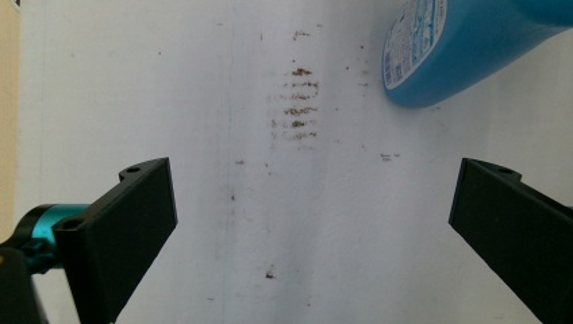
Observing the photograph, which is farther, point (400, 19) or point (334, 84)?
point (334, 84)

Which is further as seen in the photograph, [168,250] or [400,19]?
[168,250]

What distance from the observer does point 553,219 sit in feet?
0.209

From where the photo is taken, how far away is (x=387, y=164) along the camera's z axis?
250 mm

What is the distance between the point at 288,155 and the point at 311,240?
0.077m

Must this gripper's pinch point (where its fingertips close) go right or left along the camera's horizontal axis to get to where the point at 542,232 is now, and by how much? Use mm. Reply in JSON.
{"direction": "right", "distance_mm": 49}

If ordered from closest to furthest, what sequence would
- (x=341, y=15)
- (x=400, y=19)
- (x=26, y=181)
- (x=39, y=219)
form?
(x=39, y=219) < (x=400, y=19) < (x=341, y=15) < (x=26, y=181)

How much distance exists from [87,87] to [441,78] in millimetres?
291

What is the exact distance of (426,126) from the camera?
24.8cm

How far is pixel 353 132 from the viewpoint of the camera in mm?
252

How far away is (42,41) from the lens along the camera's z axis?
271mm

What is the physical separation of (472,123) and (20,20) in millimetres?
417

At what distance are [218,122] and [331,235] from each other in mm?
140

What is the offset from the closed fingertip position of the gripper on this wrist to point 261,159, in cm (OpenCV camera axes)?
(-3.2, -0.9, 14.4)

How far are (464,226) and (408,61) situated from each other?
0.420ft

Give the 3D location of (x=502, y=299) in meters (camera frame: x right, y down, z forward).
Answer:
(0.181, 0.116, 0.245)

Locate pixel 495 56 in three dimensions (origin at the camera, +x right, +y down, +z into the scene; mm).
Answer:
(94, -48, 131)

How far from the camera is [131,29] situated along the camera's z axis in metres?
0.265

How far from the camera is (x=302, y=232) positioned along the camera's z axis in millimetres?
255

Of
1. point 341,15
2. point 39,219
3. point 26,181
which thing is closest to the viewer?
point 39,219

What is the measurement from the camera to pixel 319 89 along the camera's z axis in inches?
9.98

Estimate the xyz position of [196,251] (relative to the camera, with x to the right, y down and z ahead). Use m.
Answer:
(-0.080, 0.080, 0.261)

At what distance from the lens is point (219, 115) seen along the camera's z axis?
260mm

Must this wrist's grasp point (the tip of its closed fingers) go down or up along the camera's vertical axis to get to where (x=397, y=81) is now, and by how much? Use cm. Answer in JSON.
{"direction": "up", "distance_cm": 6.6}

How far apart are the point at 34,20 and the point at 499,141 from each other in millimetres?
429

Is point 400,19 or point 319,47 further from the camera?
point 319,47

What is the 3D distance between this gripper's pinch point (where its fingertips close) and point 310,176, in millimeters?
141
